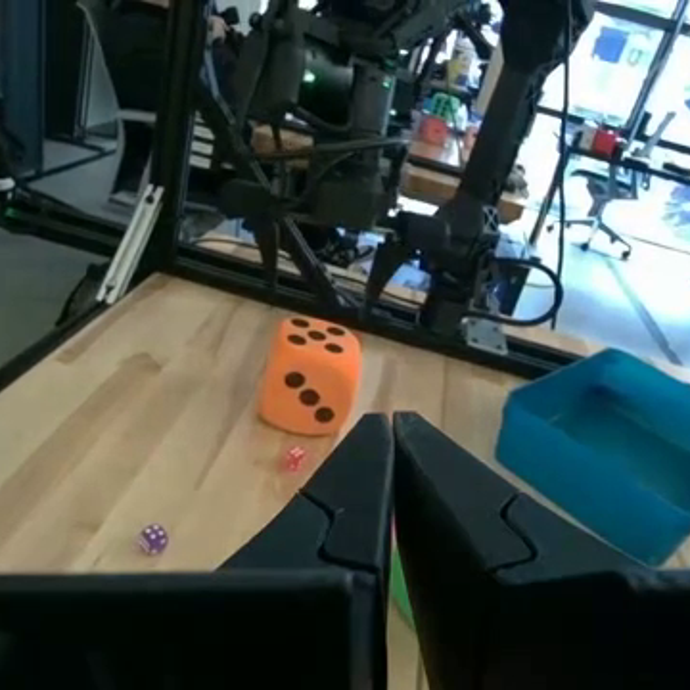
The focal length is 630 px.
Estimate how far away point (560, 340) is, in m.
0.862
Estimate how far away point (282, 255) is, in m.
0.891
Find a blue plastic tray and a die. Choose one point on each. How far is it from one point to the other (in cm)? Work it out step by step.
Blue plastic tray: at (621, 441), depth ≈ 68.7 cm
Die: at (315, 363), depth ≈ 52.3 cm
Gap across the image ≈ 34.4 cm
Depth gap = 68.7 − 52.3 = 16.4 cm
Total distance = √(gap across the image² + depth gap²) = √(34.4² + 16.4²) = 38.1 cm
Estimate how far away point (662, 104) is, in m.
4.269
